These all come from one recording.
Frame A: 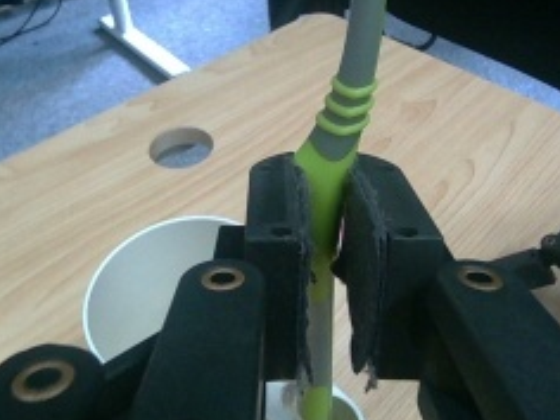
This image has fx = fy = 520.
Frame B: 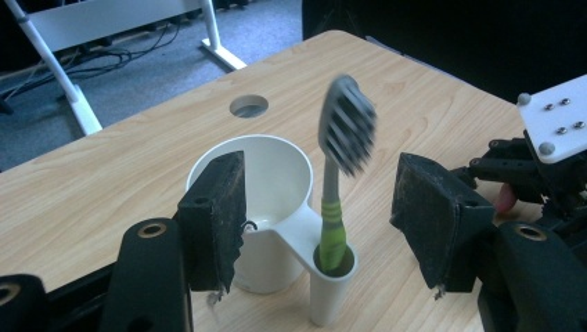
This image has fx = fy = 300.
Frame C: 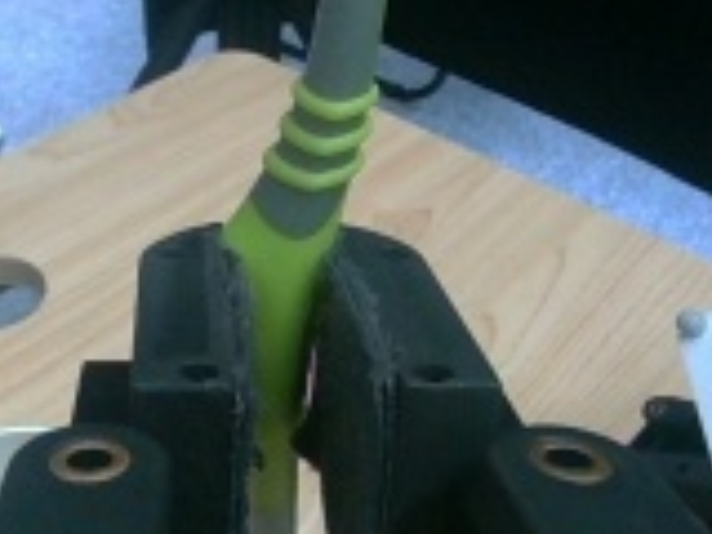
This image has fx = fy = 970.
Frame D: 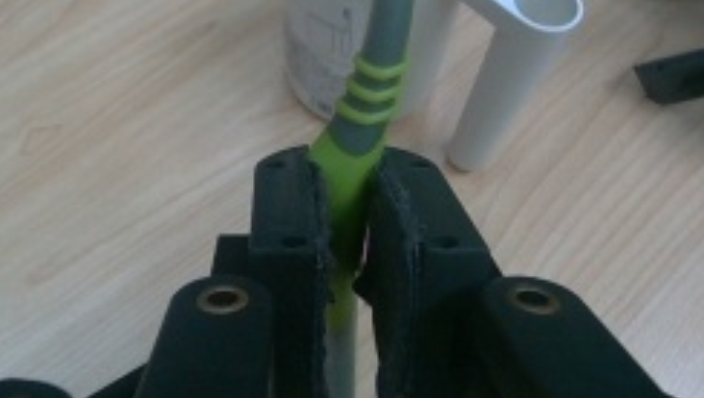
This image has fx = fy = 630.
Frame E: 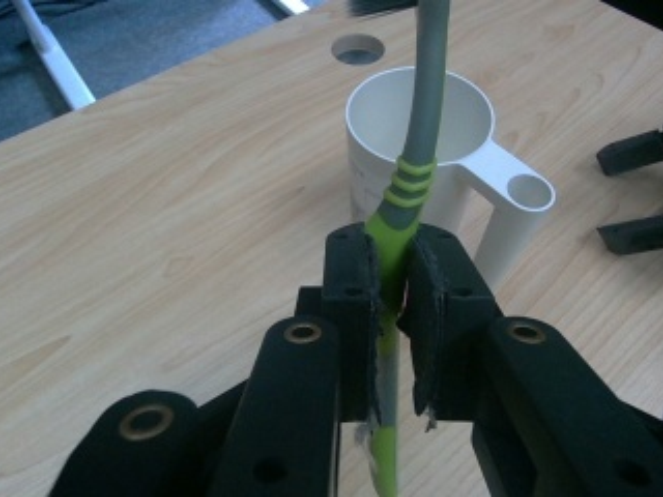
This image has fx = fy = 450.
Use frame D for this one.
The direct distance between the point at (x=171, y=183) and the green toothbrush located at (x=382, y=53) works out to 197mm.
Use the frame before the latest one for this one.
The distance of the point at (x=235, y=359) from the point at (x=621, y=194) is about 259mm.
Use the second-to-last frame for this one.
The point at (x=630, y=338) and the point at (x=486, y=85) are 116mm apart.
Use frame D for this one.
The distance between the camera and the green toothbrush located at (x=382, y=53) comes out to 89mm.
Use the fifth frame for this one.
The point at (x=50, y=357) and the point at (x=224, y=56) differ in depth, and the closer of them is the point at (x=50, y=357).
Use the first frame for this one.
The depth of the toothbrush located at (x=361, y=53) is 84mm.
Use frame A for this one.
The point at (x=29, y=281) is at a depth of 314mm.
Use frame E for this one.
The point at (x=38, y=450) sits 238mm from the camera.
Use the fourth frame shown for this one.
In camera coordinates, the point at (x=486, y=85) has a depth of 226mm.
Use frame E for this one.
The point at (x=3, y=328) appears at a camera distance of 277mm.
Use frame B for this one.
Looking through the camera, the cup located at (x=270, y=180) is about 227mm away.
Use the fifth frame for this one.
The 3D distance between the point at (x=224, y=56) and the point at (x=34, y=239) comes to 226mm.
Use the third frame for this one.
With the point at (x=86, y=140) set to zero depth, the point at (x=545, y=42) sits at 723mm.
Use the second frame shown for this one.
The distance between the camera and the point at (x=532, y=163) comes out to 218mm.
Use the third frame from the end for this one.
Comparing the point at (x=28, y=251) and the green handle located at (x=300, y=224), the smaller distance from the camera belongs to the green handle located at (x=300, y=224).
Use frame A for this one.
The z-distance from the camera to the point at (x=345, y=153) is 96mm.
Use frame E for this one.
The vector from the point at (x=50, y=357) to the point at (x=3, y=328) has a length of 40mm.
